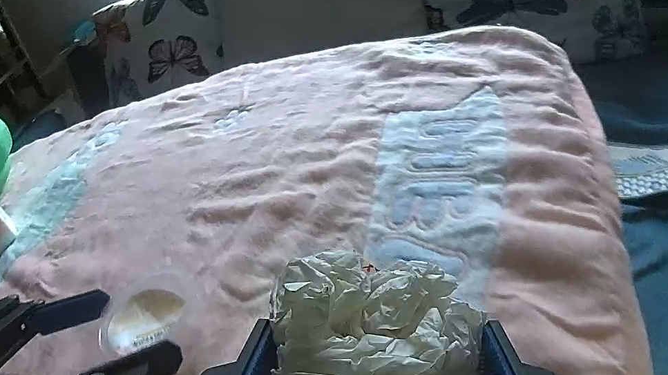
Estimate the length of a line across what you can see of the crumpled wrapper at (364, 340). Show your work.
Real size ≈ 5.6 cm
Endpoints: (272, 326), (477, 359)
Size in the image = √((477 − 272)² + (359 − 326)²) = 208 px
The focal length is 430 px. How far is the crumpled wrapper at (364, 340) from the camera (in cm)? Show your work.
Depth = focal length × real size / size in the image = 430 × 5.6 / 208 = 11.6 cm
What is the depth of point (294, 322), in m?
0.107
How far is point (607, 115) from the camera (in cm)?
74.3
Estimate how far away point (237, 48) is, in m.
1.099
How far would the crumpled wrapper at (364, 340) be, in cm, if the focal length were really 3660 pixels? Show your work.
Depth = focal length × real size / size in the image = 3660 × 5.6 / 208 = 98.5 cm
